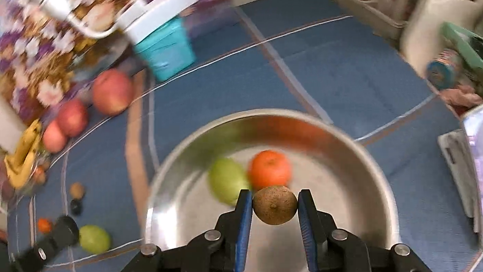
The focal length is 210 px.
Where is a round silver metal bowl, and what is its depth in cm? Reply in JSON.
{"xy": [373, 167], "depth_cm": 17.1}
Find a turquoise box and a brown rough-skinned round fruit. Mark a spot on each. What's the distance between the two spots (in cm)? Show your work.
Turquoise box: at (166, 57), depth ≈ 27.6 cm
Brown rough-skinned round fruit: at (274, 205), depth ≈ 11.6 cm
Difference across the image ≈ 23.4 cm
Depth difference = 27.6 - 11.6 = 16.0 cm
Straight-line distance = √(difference across the image² + depth difference²) = √(23.4² + 16.0²) = 28.3 cm
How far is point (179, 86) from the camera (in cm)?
29.1
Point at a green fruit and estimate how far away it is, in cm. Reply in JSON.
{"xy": [227, 185], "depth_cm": 18.0}
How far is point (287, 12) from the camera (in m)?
0.36
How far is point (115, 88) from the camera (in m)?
0.26
